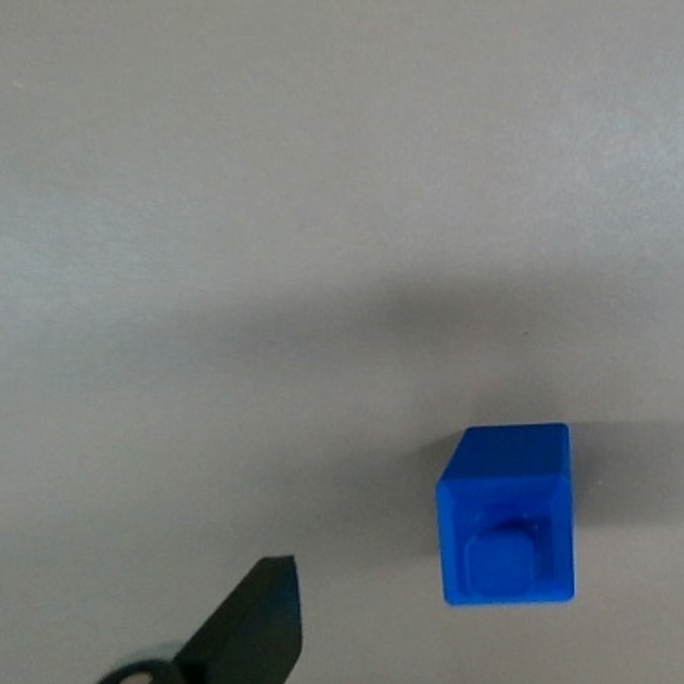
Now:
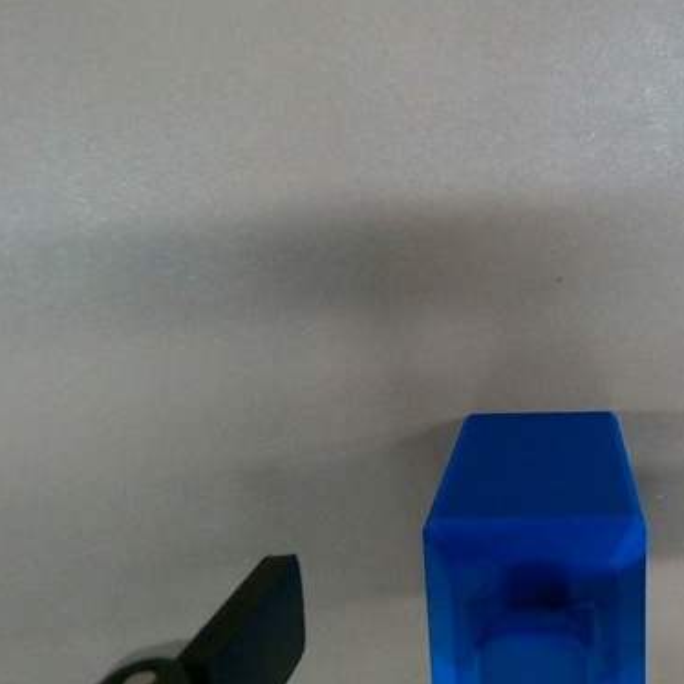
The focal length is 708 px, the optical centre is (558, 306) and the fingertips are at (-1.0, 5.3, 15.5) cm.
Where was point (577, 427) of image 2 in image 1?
[538, 432]
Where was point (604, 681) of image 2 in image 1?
[546, 578]
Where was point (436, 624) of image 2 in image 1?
[444, 539]
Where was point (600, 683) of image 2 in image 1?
[544, 578]
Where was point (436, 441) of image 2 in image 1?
[443, 448]
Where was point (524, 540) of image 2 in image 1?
[497, 490]
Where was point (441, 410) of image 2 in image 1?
[446, 426]
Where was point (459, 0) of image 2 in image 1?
[444, 110]
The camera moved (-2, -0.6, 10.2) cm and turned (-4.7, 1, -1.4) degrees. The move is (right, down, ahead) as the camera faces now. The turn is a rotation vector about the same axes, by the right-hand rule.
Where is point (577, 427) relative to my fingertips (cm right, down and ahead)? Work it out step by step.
In image 1: (538, 432)
Lens distortion: small
Without the rotation = (538, 432) rotated by (4.7, -1, 1.4) degrees = (524, 372)
Disparity in y = 372 - 427 = -55 px
Pixels from centre = 372 - 306 = 66 px
Depth = (focal length * move down - pixels from centre * move ahead) / disparity = (708 * (-0.6) - 66 * 10.2) / (-55) = (-424.8 - 673.2) / (-55) = -1098 / (-55) = 20.0 cm
Right of the camera = (x - centre x) * depth / focal length = (577 - 558) * 20.0 / 708 = 0.5 cm
Down from the camera = (y - centre y) * depth / focal length = (427 - 306) * 20.0 / 708 = 3.4 cm
Offset = (right, down, depth) - fingertips = (0.5, 3.4, 20.0) - (-1.0, 5.3, 15.5) = (1.5, -1.9, 4.5) cm
Would the fingertips close on that exact spot? no
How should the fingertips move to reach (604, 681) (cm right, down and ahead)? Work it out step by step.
In image 1: (546, 578)
Lens distortion: small
Without the rotation = (546, 578) rotated by (4.7, -1, 1.4) degrees = (528, 513)
Disparity in y = 513 - 681 = -168 px
Pixels from centre = 513 - 306 = 207 px
Depth = (focal length * move down - pixels from centre * move ahead) / disparity = (708 * (-0.6) - 207 * 10.2) / (-168) = (-424.8 - 2111.4) / (-168) = -2536.2 / (-168) = 15.1 cm
Right of the camera = (x - centre x) * depth / focal length = (604 - 558) * 15.1 / 708 = 1.0 cm
Down from the camera = (y - centre y) * depth / focal length = (681 - 306) * 15.1 / 708 = 8.0 cm
Offset = (right, down, depth) - fingertips = (1.0, 8.0, 15.1) - (-1.0, 5.3, 15.5) = (2.0, 2.7, -0.4) cm
Would the fingertips close on that exact spot? no
